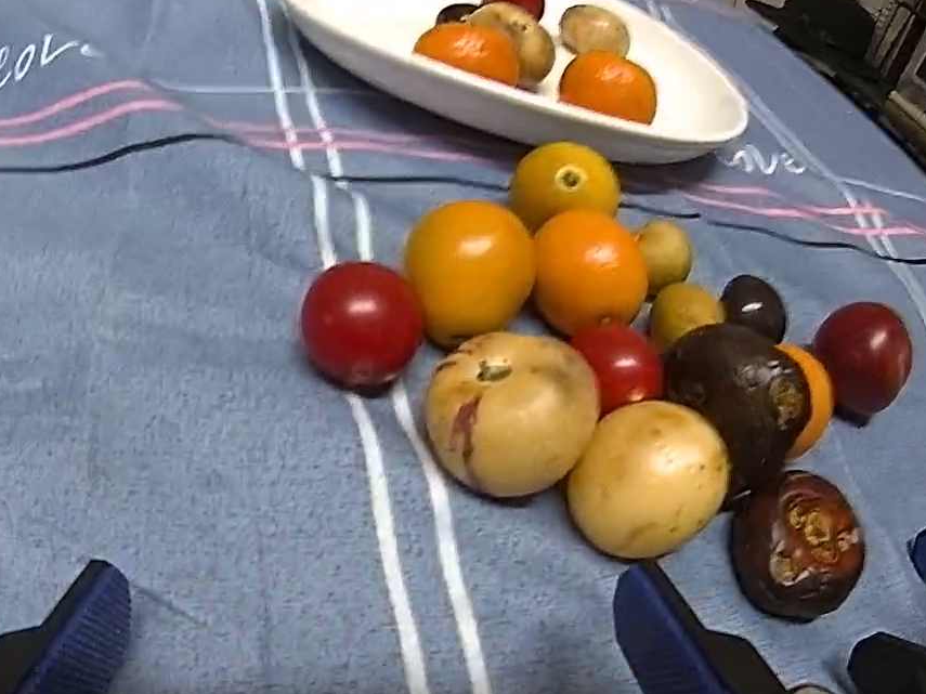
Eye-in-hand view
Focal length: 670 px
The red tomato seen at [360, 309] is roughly 3.0 centimeters across.
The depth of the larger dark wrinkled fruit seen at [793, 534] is 14.1 centimeters.
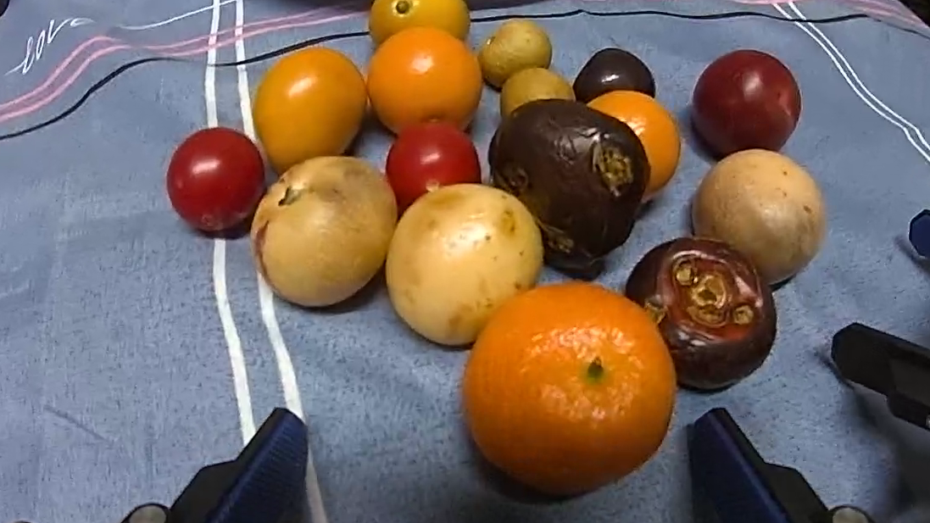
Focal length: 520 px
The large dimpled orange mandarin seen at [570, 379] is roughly 4.2 centimeters across.
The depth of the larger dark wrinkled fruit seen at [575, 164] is 11.9 centimeters.
